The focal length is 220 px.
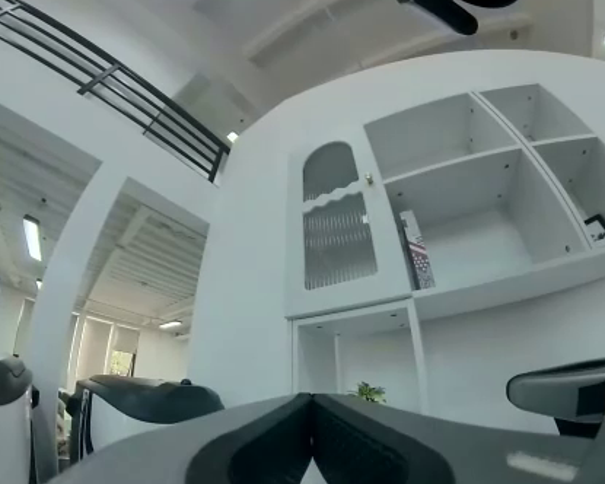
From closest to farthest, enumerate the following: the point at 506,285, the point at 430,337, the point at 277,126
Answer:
1. the point at 506,285
2. the point at 430,337
3. the point at 277,126

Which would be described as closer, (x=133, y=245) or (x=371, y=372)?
(x=371, y=372)

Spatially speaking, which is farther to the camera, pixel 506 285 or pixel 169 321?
pixel 169 321

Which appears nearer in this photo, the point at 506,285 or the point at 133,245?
the point at 506,285

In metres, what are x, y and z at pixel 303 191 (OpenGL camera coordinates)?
(0.004, 0.159, -0.704)

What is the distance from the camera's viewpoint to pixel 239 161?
7.119 feet

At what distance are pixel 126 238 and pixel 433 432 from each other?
9.240 ft

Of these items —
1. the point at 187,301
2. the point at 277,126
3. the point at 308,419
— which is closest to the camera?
the point at 308,419

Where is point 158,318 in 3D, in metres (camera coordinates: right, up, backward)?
(-3.477, -1.687, -4.493)

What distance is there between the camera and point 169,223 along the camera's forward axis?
2.10m

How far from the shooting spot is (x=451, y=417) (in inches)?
15.74

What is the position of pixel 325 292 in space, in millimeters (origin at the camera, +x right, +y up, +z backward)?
(53, -112, -482)

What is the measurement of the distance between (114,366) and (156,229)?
4894 mm

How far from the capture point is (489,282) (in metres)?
0.33

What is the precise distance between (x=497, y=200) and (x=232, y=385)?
4.309 feet

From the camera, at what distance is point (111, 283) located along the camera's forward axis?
3179 millimetres

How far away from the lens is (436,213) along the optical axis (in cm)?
64.6

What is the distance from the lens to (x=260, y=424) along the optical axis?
0.06 meters

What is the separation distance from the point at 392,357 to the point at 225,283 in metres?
1.06

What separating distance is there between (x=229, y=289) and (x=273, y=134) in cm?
145.6

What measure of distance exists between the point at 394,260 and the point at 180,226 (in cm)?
219.6

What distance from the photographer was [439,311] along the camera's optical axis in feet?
1.56

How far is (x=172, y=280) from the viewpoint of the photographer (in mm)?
3199
